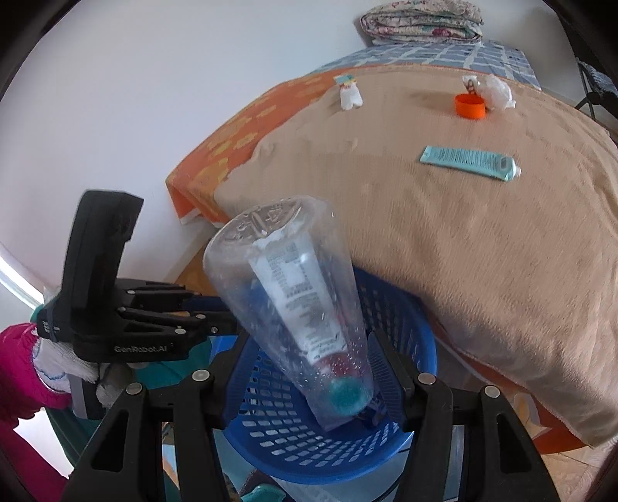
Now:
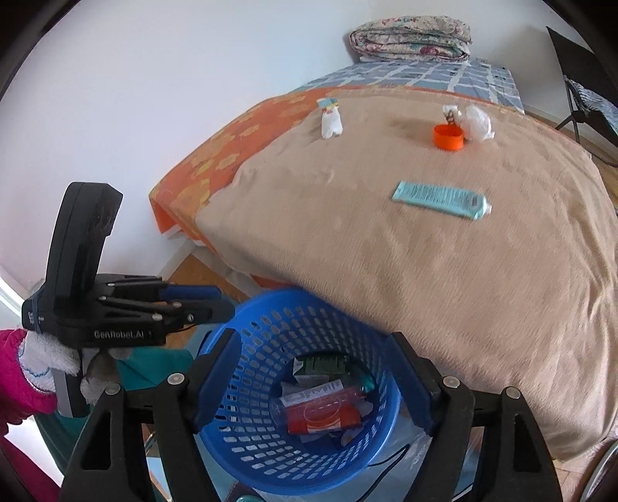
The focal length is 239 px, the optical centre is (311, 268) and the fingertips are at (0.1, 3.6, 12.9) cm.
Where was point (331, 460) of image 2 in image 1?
[355, 446]
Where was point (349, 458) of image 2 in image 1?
[377, 443]
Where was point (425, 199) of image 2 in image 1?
[453, 161]
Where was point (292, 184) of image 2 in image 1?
[315, 153]
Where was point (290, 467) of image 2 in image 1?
[313, 454]
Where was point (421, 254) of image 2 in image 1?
[455, 214]
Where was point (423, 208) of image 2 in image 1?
[453, 170]
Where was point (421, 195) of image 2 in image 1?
[449, 158]
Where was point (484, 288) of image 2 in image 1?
[521, 250]
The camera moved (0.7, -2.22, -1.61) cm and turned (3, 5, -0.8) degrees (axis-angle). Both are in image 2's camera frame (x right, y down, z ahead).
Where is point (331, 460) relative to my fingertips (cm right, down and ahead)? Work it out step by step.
In image 1: (355, 446)
Lens distortion: too large to triangulate
Depth ≈ 25.2 cm
Right of the camera ≈ 2.8 cm
Down from the camera ≈ 26.9 cm
From the fingertips = (right, down, depth) − fingertips = (2.8, 26.9, 25.2) − (0.1, 3.6, 12.9) = (2.7, 23.3, 12.3) cm
Between the fingers? no
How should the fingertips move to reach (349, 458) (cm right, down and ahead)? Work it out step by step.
In image 1: (377, 443)
Lens distortion: too large to triangulate
Depth ≈ 20.8 cm
Right of the camera ≈ 4.4 cm
Down from the camera ≈ 21.9 cm
From the fingertips = (right, down, depth) − fingertips = (4.4, 21.9, 20.8) − (0.1, 3.6, 12.9) = (4.3, 18.3, 7.9) cm
Between the fingers? no
